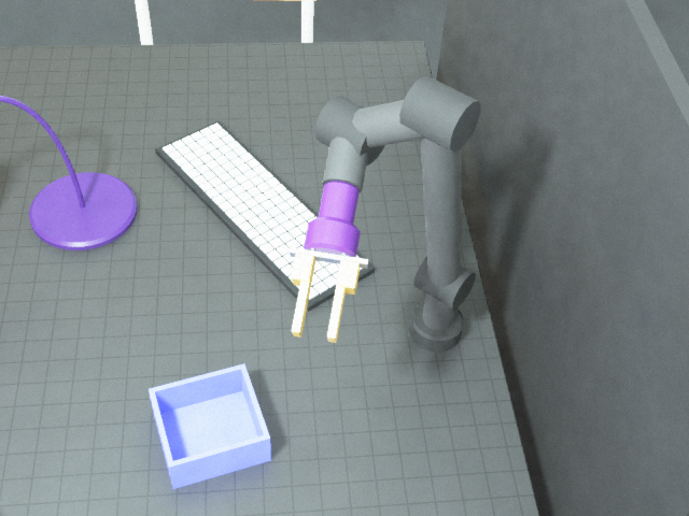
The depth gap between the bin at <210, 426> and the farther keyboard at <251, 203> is twenty-six centimetres.
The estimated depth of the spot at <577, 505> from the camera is one hundred nineteen centimetres.
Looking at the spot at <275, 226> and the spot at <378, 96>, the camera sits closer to the spot at <275, 226>.
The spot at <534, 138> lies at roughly one hundred thirty-one centimetres from the camera.
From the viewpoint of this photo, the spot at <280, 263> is one hundred forty-six centimetres away.
